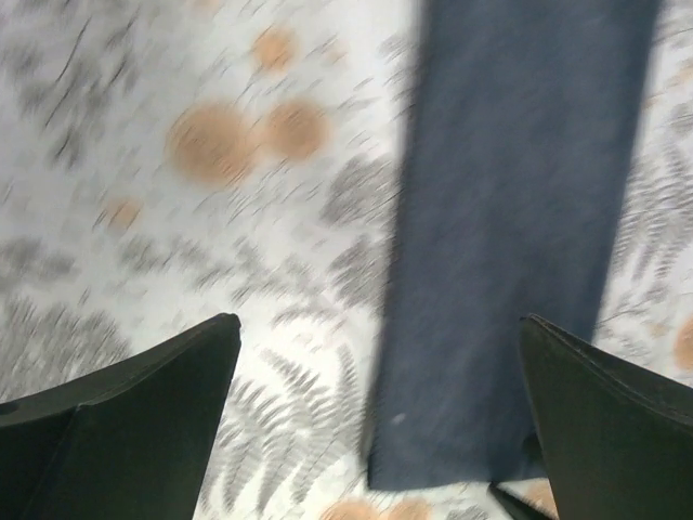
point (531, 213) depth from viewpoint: 11.2 in
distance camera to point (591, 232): 11.8 in
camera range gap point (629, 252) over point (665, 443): 9.6 in
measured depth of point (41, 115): 8.5 in
